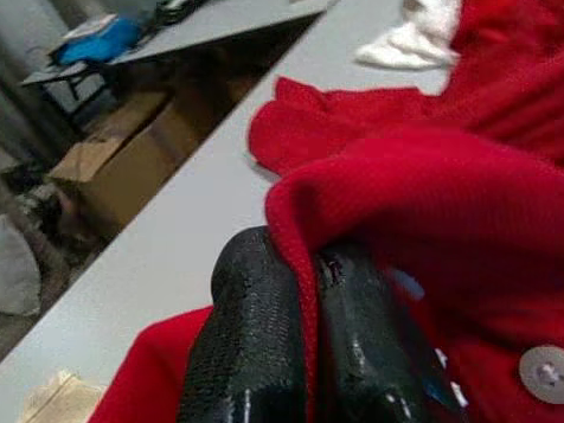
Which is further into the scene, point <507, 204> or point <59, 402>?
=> point <59, 402>
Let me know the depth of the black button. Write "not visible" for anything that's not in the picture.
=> not visible
